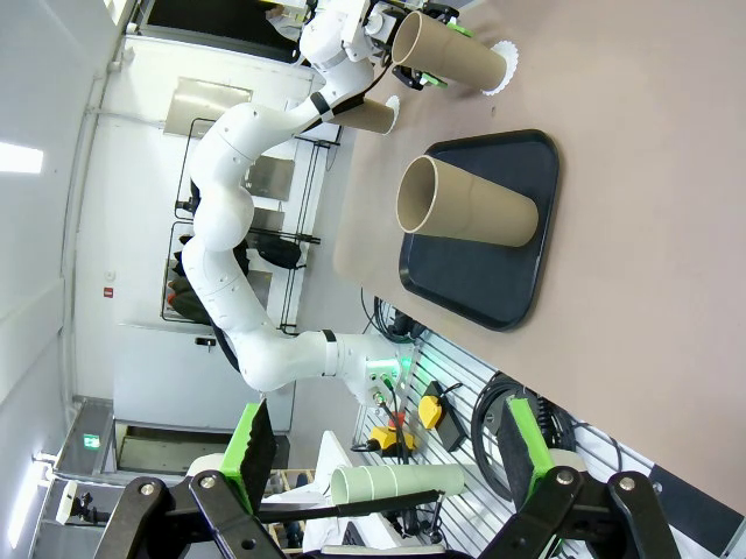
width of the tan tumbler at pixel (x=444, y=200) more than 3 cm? Yes
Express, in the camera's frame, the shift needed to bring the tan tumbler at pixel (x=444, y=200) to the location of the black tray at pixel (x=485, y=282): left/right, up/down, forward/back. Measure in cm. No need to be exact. 8 cm to the right, 8 cm down, 16 cm forward
